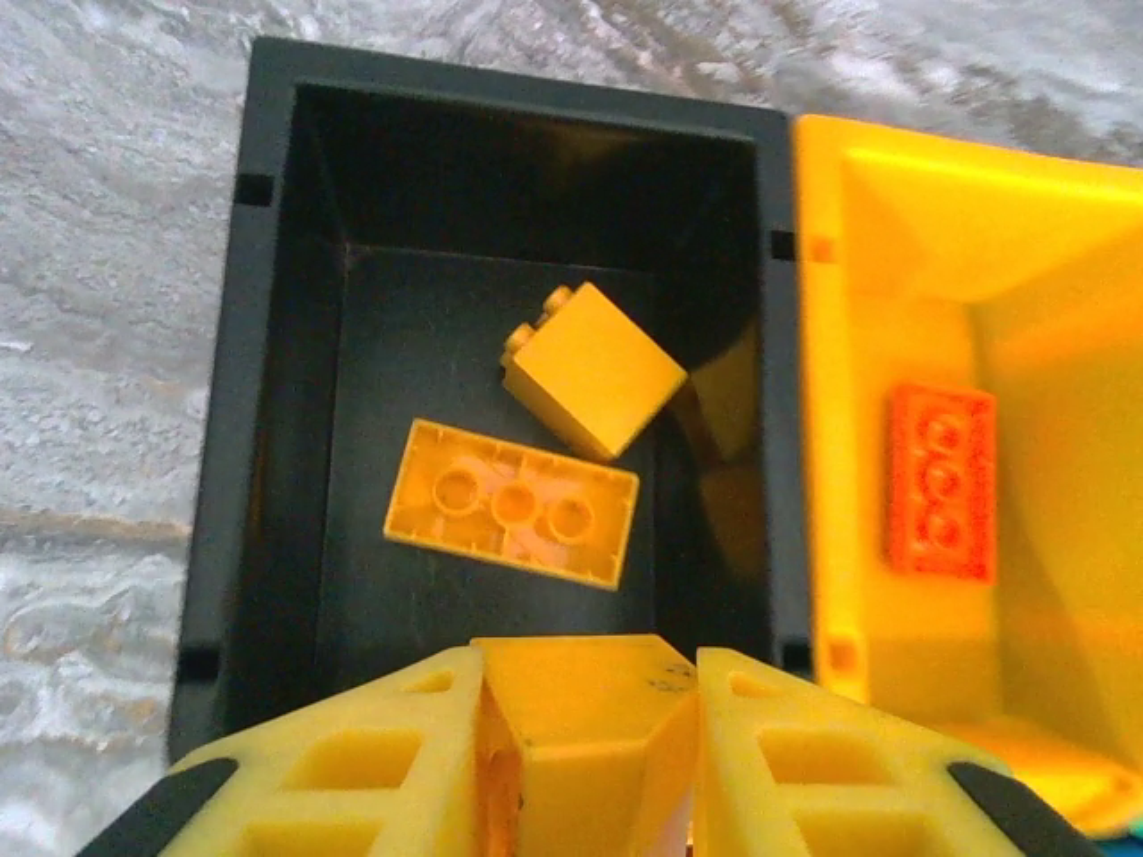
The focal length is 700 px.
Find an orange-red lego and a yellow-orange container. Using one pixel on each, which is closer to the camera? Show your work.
Orange-red lego: pixel (942, 479), depth ≈ 23.0 cm
Yellow-orange container: pixel (815, 357), depth ≈ 15.3 cm
Compare the depths: 15.3 < 23.0
Closer to the camera: yellow-orange container
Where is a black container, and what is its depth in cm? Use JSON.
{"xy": [268, 357], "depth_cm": 13.4}
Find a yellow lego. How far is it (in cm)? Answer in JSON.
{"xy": [581, 750], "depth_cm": 6.9}
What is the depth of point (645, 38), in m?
0.251
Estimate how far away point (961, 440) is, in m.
0.230
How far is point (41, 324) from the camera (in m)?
0.196
